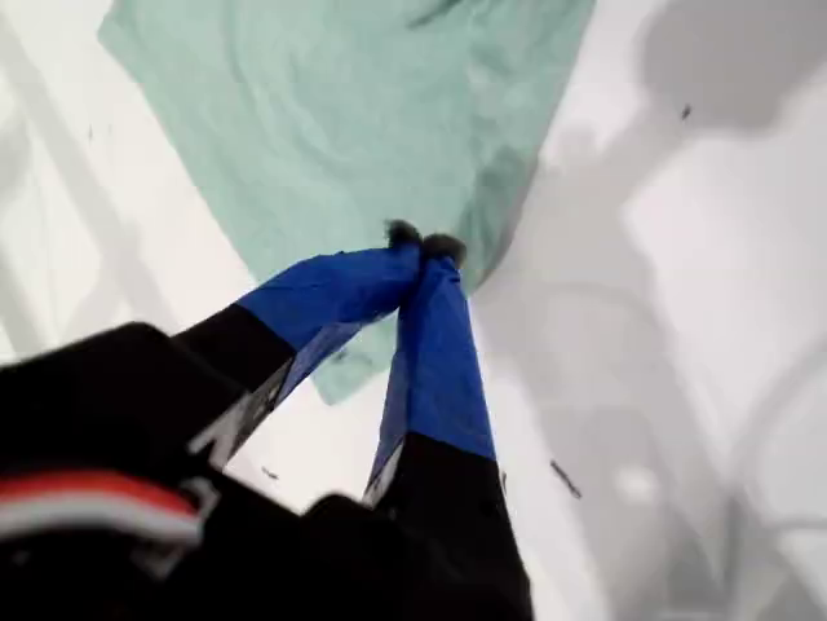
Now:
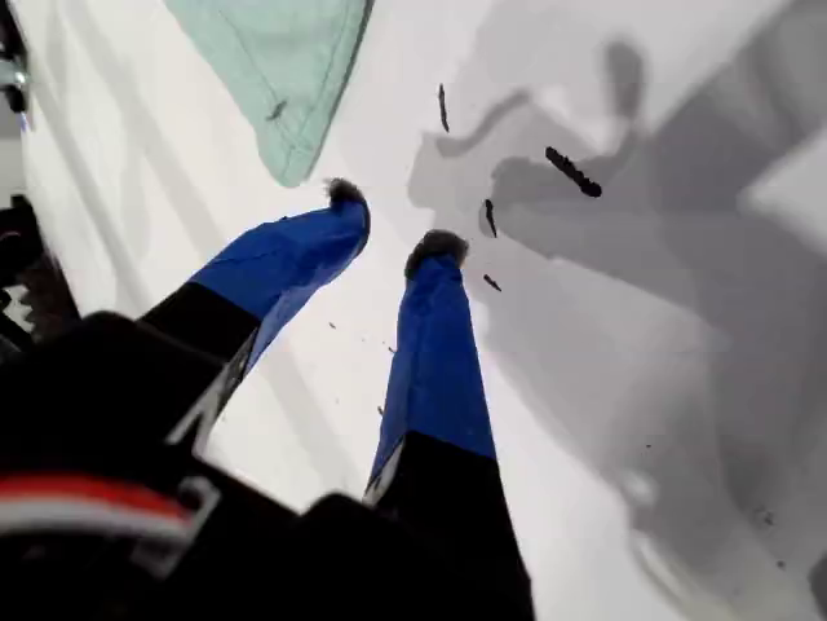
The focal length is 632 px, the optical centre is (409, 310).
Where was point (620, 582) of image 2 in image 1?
out of view
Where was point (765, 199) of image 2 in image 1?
[695, 530]
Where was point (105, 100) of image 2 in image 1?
[151, 264]
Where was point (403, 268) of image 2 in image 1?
hidden
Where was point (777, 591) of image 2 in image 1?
out of view
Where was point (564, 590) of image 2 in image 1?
out of view
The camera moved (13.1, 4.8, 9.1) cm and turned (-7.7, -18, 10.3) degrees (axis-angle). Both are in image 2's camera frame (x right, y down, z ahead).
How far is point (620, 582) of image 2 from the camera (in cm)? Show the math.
Match in image 1: out of view, so can't triangulate
Depth: about 18.1 cm
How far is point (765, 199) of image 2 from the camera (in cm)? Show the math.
Match in image 1: (695, 530)
Lens distortion: small
Without the rotation = (695, 530) rotated by (7.7, 18, -10.3) degrees = (1005, 394)
Disparity in x = 1005 - 765 = 240 px
Pixels from centre = 1005 - 409 = 596 px
Depth = (focal length * move right - pixels from centre * move ahead) / disparity = (632 * 13.1 - 596 * 9.1) / 240 = (8279.2 - 5423.6) / 240 = 2855.6 / 240 = 11.9 cm
